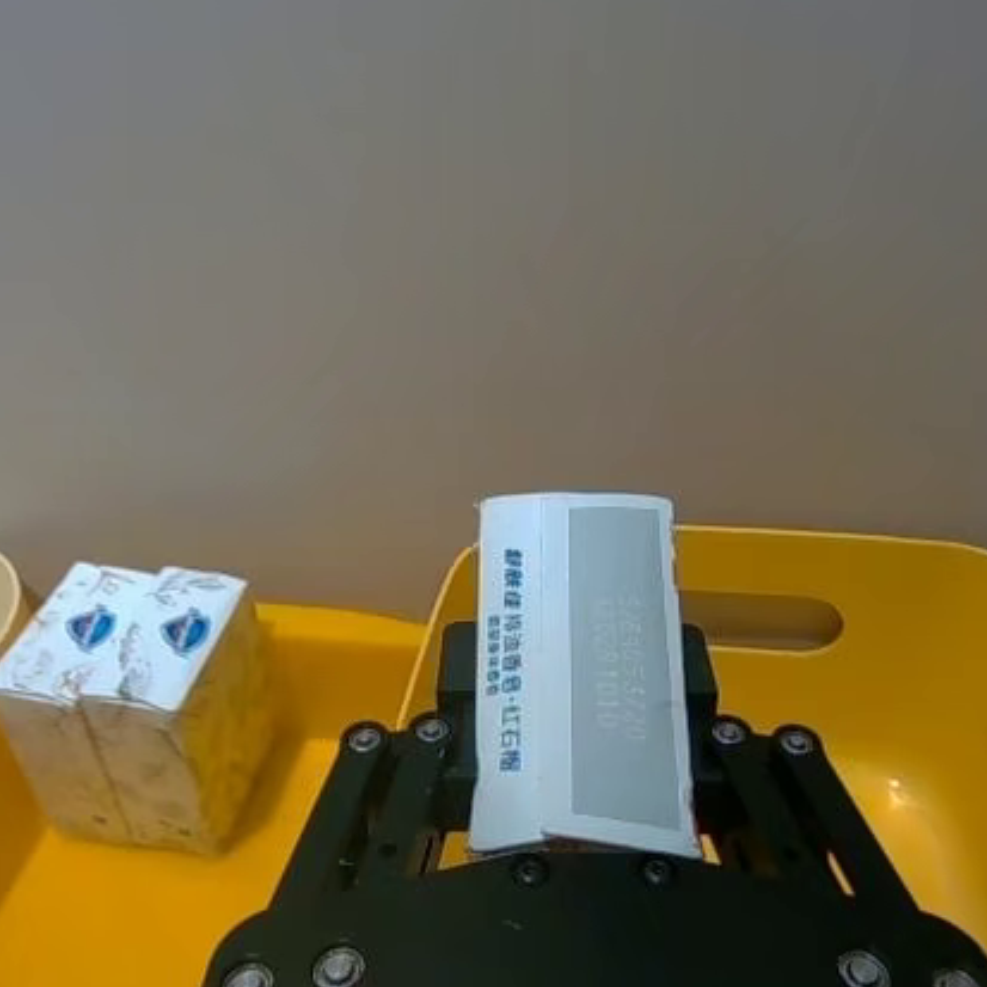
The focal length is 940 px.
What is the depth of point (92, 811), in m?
0.355
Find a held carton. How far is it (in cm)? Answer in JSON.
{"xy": [577, 667], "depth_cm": 14.6}
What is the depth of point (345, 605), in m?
0.397
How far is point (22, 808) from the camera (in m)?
0.364
